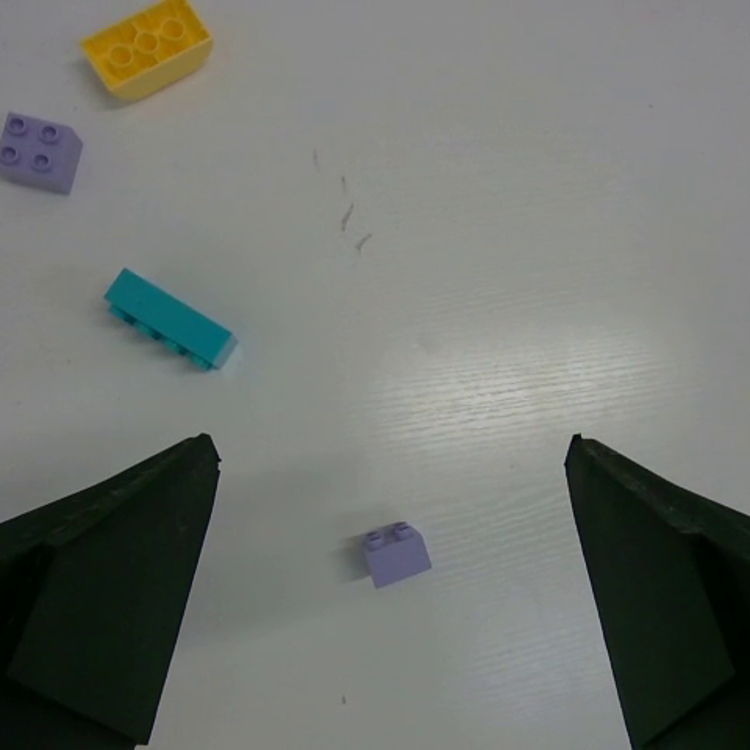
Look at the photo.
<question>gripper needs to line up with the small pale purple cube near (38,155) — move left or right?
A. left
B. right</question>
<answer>A</answer>
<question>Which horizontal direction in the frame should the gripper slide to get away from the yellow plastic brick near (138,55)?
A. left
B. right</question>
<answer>B</answer>
